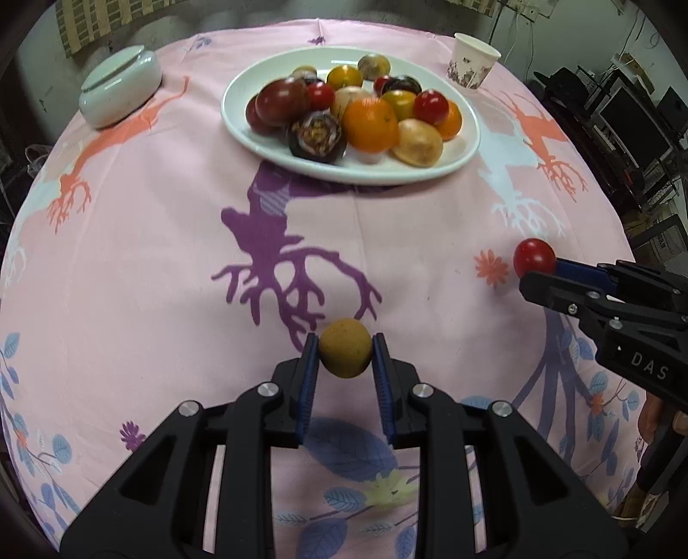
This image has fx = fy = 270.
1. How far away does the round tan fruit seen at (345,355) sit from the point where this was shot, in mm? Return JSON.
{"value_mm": 109}
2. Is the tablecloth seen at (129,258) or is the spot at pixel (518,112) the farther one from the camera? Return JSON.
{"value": "spot at pixel (518,112)"}
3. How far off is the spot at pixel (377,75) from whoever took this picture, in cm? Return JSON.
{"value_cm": 25.6}
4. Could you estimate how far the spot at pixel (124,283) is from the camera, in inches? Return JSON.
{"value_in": 5.8}
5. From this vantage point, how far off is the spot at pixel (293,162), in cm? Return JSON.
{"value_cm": 16.1}
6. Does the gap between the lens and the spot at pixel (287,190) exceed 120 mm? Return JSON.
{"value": true}
